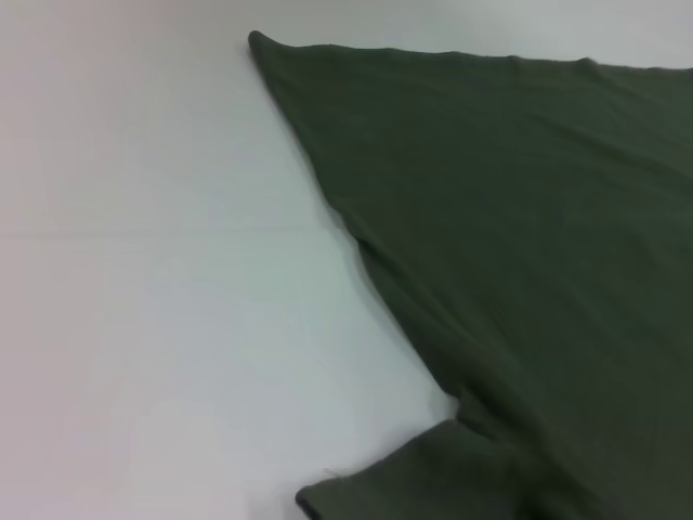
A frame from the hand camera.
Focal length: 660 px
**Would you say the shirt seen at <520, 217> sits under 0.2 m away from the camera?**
no

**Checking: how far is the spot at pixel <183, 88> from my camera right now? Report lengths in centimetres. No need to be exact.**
about 50 cm

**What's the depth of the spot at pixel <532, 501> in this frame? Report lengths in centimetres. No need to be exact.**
about 28 cm

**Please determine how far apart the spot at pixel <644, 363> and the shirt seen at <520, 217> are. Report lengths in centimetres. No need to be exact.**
about 13 cm

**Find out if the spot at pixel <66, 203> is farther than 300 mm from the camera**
yes

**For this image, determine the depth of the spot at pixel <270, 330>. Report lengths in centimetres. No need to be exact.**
about 33 cm

